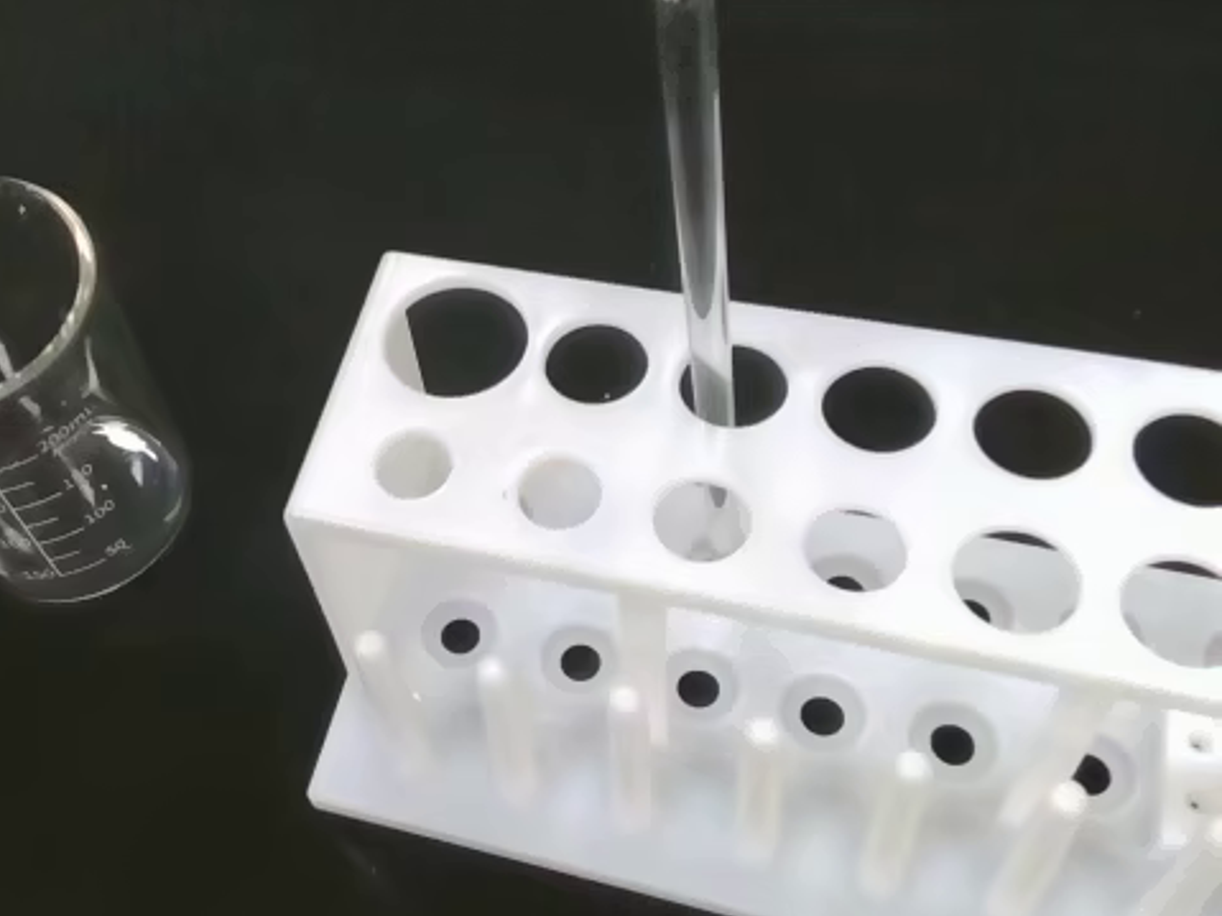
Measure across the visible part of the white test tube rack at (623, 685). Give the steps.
Real span ~ 13.1 cm
Edges: (730, 914), (816, 318)
Span in pixels = sqrt((816 - 730)**2 + (914 - 318)**2) = 602 px
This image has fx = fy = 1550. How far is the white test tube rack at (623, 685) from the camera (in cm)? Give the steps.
Depth = focal length * real span / span in pixels = 1550 * 13.1 / 602 = 33.7 cm
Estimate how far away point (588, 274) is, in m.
0.45
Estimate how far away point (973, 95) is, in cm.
46.6
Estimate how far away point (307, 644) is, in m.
0.40
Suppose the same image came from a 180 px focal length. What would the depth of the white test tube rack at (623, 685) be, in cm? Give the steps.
Depth = focal length * real span / span in pixels = 180 * 13.1 / 602 = 3.9 cm
